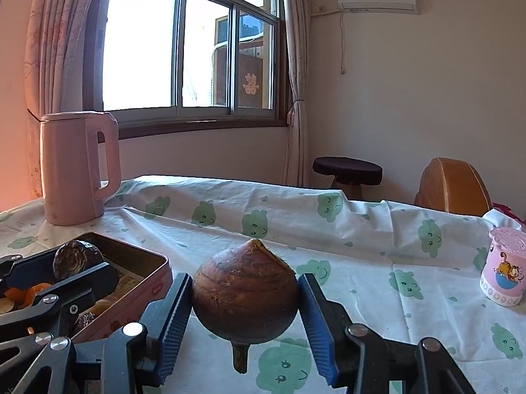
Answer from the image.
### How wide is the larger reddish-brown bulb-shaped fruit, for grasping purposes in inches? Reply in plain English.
That'd be about 1.7 inches.

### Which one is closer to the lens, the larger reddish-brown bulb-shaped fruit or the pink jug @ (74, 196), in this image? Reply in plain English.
The larger reddish-brown bulb-shaped fruit is the nearer one.

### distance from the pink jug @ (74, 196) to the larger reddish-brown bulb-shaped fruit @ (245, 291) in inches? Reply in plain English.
About 18.0 inches.

